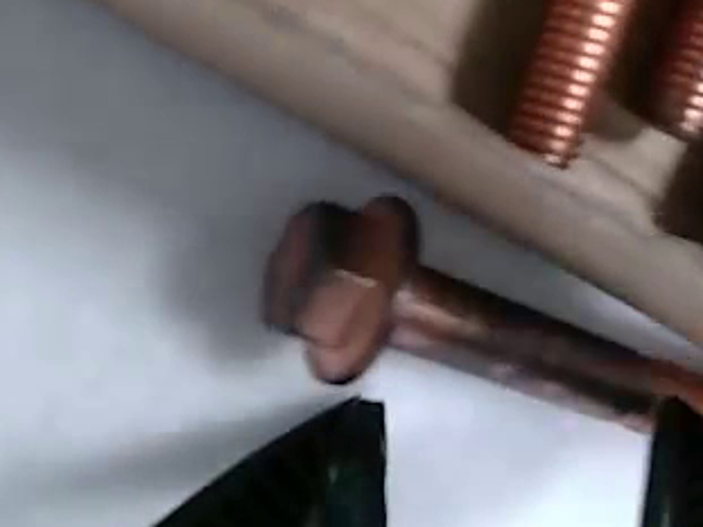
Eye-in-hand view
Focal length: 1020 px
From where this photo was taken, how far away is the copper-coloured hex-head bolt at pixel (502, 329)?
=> ~12.2 centimeters
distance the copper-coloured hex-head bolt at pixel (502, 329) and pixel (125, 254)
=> ~4.4 centimeters
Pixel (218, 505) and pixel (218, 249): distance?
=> ~2.8 centimeters
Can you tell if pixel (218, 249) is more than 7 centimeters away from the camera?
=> yes
